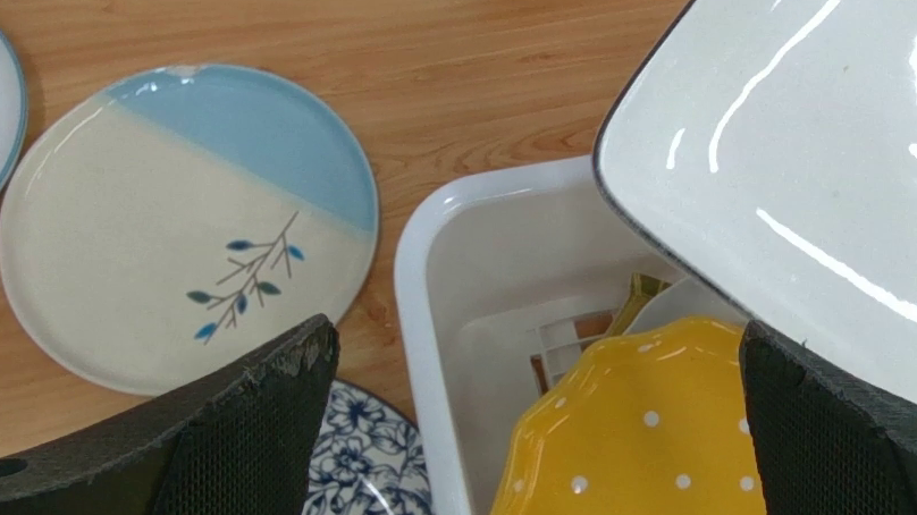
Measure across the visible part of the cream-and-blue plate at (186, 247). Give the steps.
True size: about 20.9 cm
Edge pixels: (6, 293), (360, 145)
Size in the image = sqrt((360 - 6)^2 + (293 - 145)^2) = 384 px
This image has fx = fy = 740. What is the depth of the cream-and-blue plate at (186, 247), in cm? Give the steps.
Distance = focal length * true size / size in the image = 740 * 20.9 / 384 = 40.3 cm
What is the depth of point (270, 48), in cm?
49.0
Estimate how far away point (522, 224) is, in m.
0.322
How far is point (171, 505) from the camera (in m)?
0.084
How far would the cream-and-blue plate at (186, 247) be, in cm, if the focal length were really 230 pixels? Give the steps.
Distance = focal length * true size / size in the image = 230 * 20.9 / 384 = 12.5 cm
